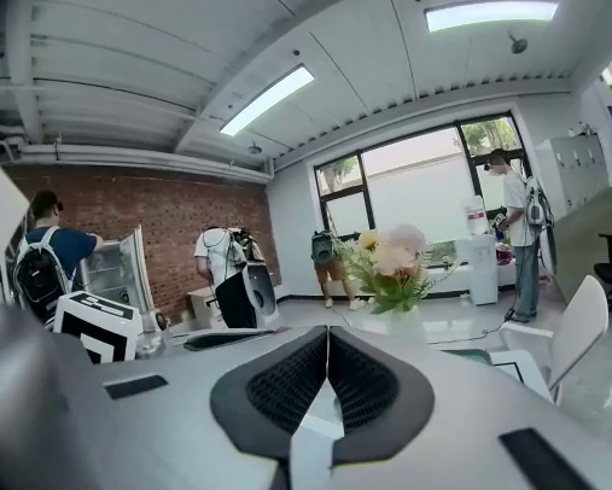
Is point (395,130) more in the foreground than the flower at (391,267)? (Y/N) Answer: N
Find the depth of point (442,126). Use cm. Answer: 205 centimetres
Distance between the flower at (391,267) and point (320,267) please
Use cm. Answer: 261 centimetres
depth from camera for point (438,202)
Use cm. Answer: 231 centimetres
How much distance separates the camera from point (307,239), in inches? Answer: 137 inches
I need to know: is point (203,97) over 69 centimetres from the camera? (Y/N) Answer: Y
